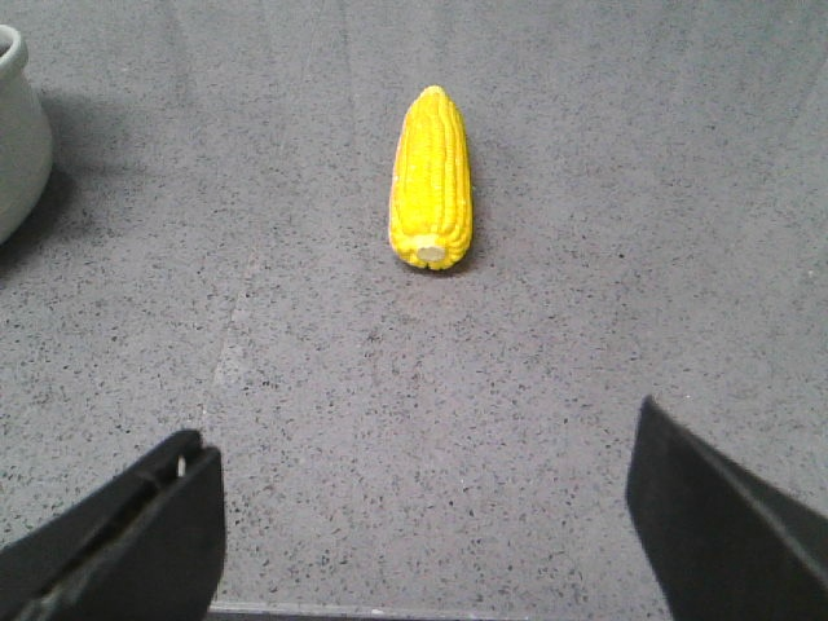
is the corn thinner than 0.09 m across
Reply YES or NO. YES.
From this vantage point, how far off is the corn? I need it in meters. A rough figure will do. Roughly 0.37 m.
